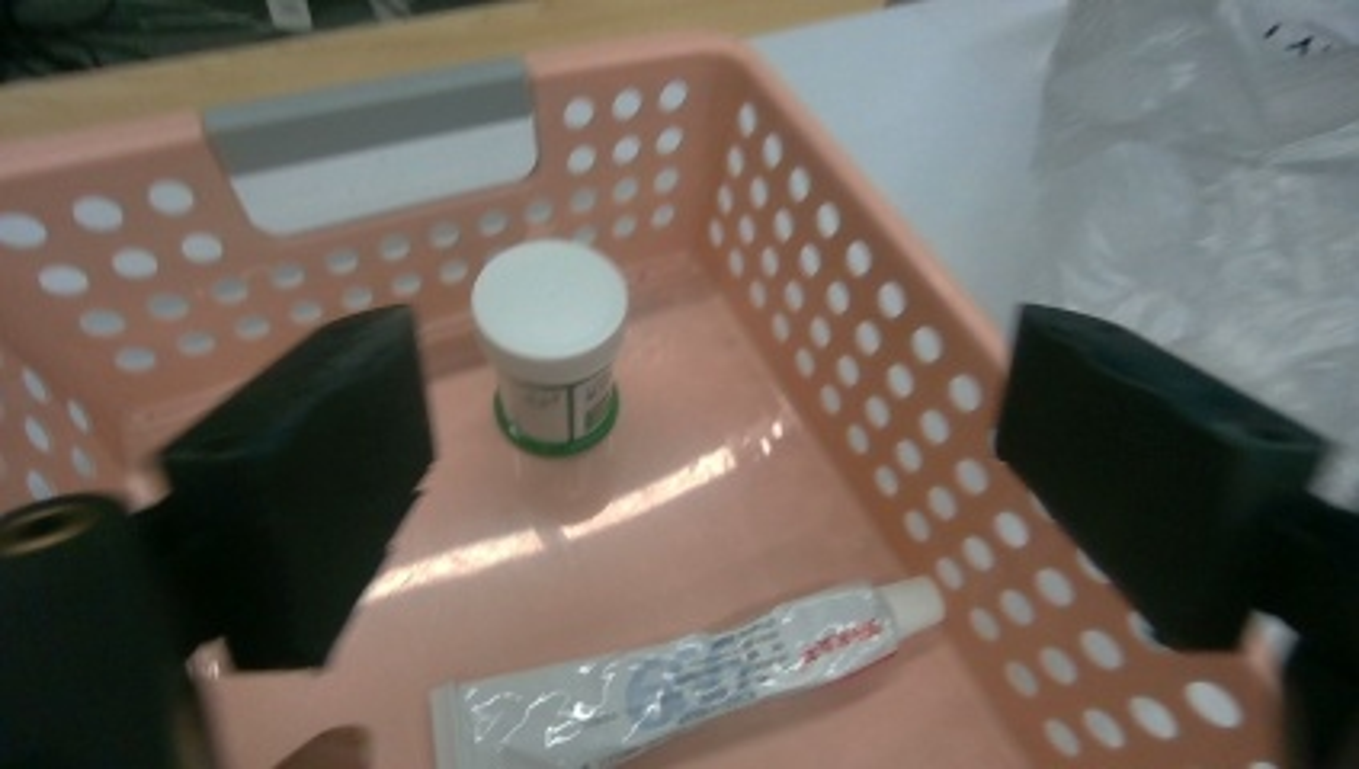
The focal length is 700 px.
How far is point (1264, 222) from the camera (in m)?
0.309
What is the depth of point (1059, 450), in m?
0.085
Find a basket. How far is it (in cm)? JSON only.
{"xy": [796, 472], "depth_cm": 22.3}
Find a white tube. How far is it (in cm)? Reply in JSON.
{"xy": [578, 712], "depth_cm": 16.8}
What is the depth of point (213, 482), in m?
0.062
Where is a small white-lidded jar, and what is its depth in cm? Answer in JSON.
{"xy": [549, 293], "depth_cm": 18.1}
